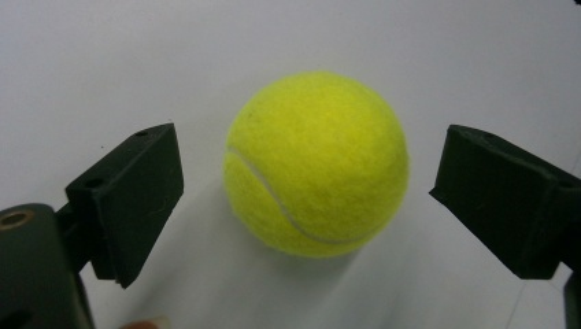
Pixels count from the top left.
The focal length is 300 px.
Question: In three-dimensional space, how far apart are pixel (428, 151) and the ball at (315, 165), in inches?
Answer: 4.3 inches.

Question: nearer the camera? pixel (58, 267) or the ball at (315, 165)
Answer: Pixel (58, 267).

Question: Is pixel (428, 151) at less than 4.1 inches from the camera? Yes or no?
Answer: No.

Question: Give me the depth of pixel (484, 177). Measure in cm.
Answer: 7.6 centimetres.

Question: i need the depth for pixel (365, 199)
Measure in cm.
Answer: 8.2 centimetres.

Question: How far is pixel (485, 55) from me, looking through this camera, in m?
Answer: 0.206 metres.

